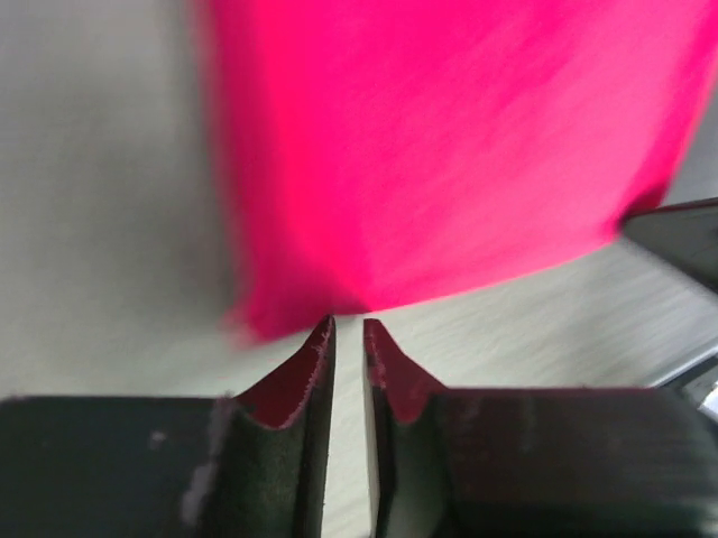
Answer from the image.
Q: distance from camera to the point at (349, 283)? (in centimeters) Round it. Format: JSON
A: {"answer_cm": 15}
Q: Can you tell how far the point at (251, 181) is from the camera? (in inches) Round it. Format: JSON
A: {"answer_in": 5}
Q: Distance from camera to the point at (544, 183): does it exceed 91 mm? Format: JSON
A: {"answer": true}
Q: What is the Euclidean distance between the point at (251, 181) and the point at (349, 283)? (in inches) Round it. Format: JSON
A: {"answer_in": 2}
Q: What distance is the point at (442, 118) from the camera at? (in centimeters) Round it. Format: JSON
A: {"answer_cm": 13}
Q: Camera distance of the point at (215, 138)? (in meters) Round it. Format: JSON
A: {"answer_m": 0.11}
